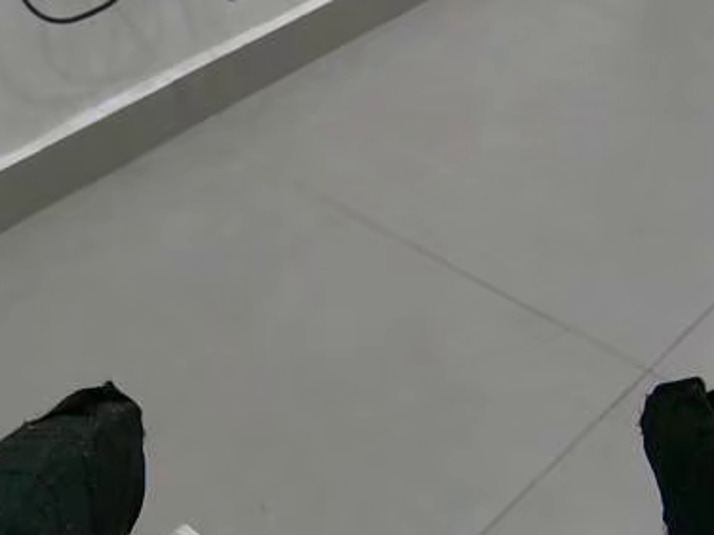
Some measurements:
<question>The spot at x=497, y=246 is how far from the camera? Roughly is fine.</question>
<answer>832 millimetres</answer>
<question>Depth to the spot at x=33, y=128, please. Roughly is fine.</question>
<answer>965 millimetres</answer>
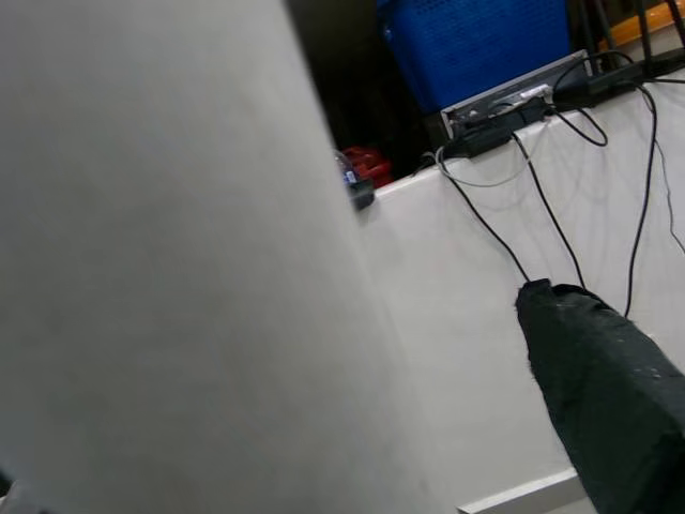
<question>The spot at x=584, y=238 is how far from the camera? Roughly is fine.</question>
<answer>746 millimetres</answer>
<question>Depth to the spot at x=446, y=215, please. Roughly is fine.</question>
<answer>737 millimetres</answer>
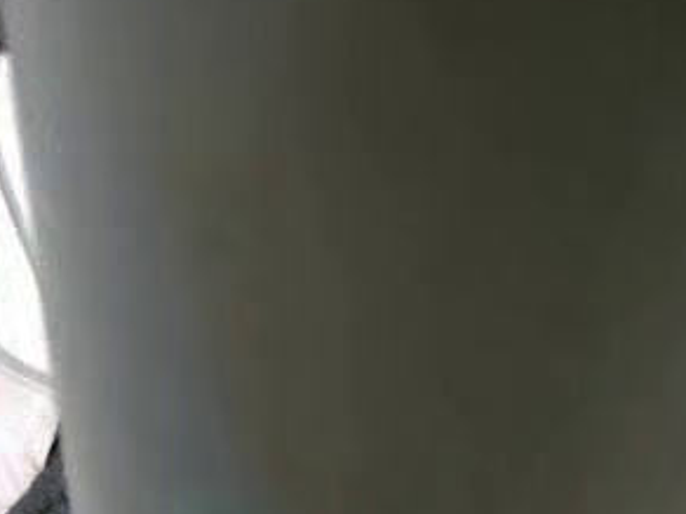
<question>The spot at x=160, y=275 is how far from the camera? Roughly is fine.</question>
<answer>68 millimetres</answer>
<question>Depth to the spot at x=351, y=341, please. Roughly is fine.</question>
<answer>66 millimetres</answer>
